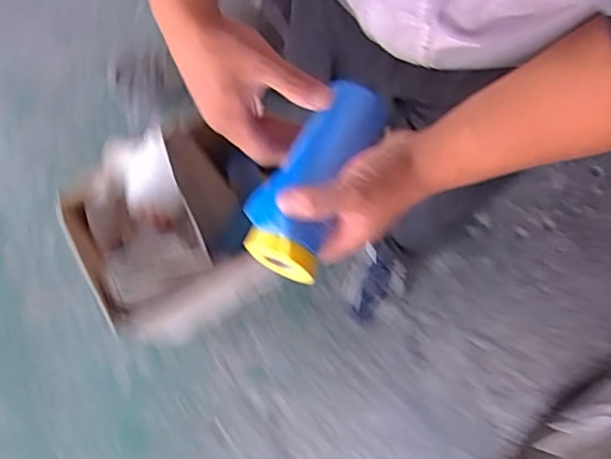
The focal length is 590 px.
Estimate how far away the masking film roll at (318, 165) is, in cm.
48.5
